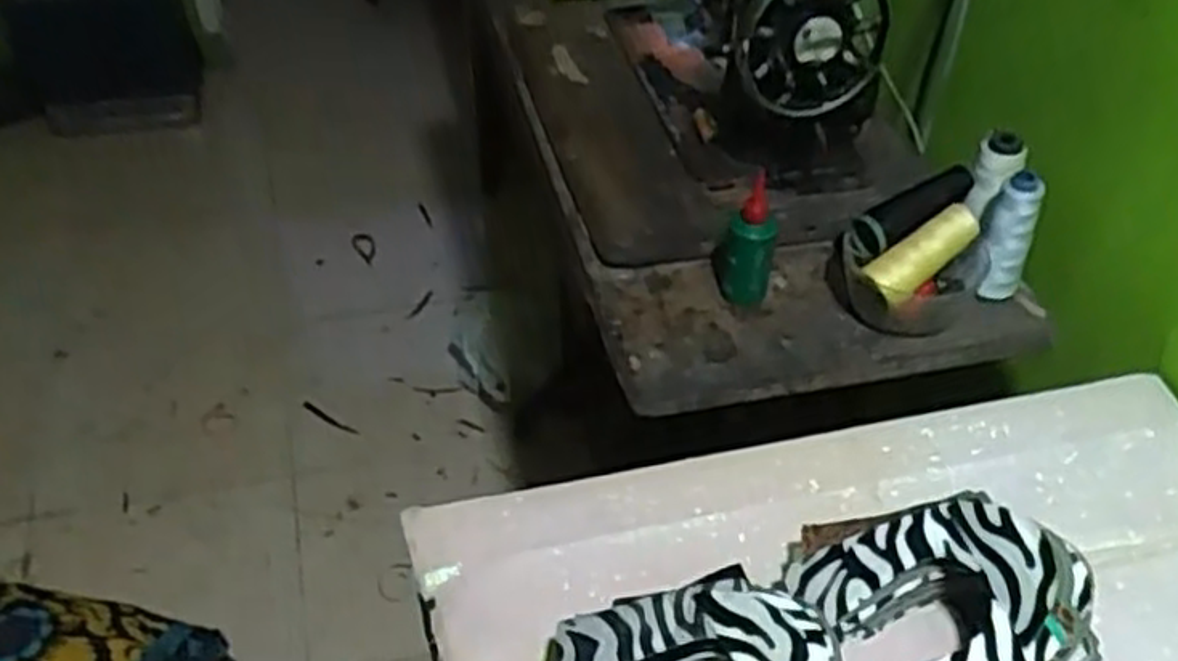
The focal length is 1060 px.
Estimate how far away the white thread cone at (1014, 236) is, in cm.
92.0
